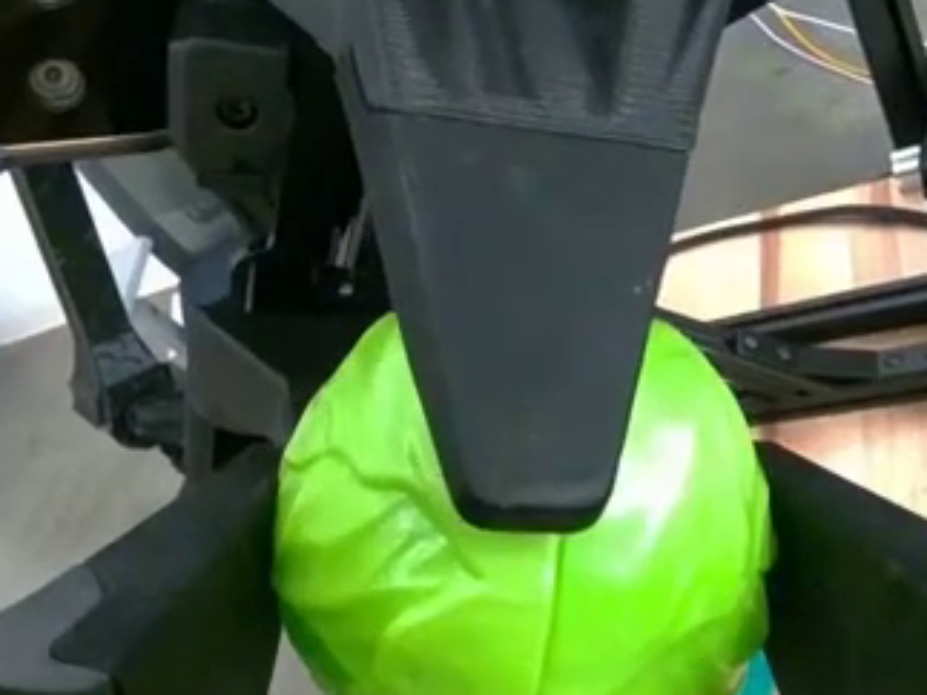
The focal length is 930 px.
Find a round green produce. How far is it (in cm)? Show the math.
Position in the image: (520, 656)
Endpoints: (276, 546), (770, 556)
Span in the image = sqrt((770 - 276)^2 + (556 - 546)^2) = 494 px
Real span ≈ 4.8 cm
Depth = focal length * real span / span in the image = 930 * 4.8 / 494 = 9.0 cm
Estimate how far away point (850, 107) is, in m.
2.022
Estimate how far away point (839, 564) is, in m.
0.082
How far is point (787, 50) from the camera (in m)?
2.287
